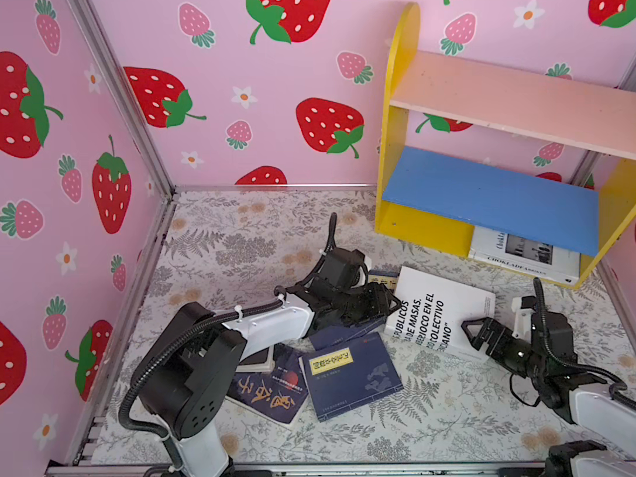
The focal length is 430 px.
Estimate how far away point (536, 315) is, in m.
0.74
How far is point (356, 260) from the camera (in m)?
0.75
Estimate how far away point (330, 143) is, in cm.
116.7
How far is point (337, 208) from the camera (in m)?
1.20
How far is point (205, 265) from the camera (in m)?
1.08
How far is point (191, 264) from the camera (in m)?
1.08
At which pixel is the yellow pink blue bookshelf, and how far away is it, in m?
(433, 196), 1.038 m
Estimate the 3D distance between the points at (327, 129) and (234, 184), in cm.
34.6
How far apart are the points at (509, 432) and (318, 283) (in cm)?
47.7
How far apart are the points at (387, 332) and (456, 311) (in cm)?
16.2
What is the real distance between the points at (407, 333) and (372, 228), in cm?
33.8
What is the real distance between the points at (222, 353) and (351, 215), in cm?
73.8
